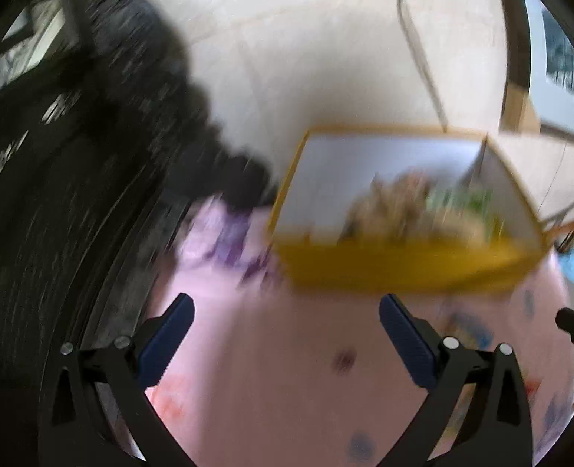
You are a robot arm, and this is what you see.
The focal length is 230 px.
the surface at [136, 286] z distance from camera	278 mm
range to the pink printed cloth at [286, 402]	215 mm
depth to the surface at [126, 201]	302 mm
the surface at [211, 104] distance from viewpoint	352 mm
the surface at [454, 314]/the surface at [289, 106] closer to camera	The surface at [454, 314]
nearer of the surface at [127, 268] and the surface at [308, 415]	The surface at [308, 415]
